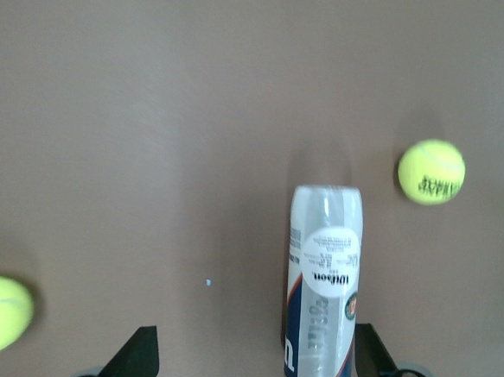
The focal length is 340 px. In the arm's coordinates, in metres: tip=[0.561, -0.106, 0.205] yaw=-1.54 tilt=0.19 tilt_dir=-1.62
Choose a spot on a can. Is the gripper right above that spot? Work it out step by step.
Can: at (325, 311)
Going straight down, the gripper lands at: (231, 238)
Gap right in the image ≈ 0.086 m
Gap up in the image ≈ -0.063 m
Image right, in the arm's axes = (cos(yaw), sin(yaw)) = (cos(-1.54), sin(-1.54)) = (0.031, -1.000)
Image up, in the arm's axes = (-sin(yaw), cos(yaw)) = (1.000, 0.031)
Move = gap right × image right + gap up × image up = 0.086 × (0.031, -1.000) + (-0.063) × (1.000, 0.031) = (-0.060, -0.088) m
New position = tip + move = (0.561, -0.106) + (-0.060, -0.088) = (0.501, -0.194) m
Length of the move = √((-0.060)² + (-0.088)²) = 0.107 m
Lined up (within 0.02 m)? 0.107 ≥ 0.02, so no
